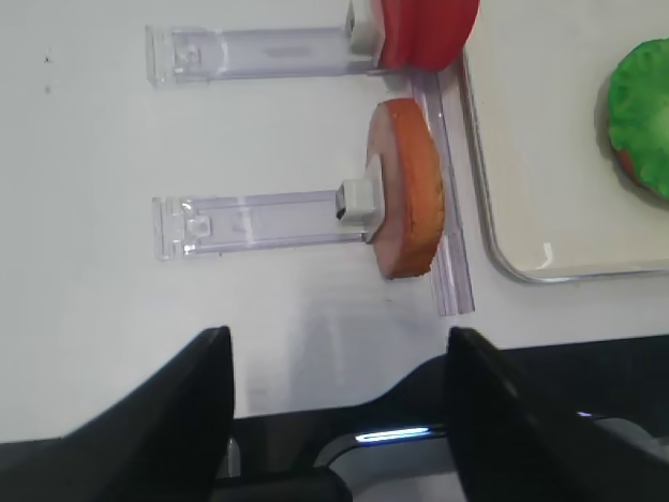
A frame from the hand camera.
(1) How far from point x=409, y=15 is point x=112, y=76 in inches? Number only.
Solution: 7.3
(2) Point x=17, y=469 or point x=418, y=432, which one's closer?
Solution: point x=17, y=469
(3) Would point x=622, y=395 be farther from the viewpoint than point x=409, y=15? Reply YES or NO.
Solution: YES.
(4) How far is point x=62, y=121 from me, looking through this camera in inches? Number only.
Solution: 12.5
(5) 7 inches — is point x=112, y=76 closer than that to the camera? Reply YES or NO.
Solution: NO.
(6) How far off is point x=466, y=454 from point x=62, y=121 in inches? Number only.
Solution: 12.2
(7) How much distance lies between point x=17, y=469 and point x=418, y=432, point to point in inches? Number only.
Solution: 10.4
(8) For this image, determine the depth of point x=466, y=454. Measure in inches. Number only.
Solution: 4.2
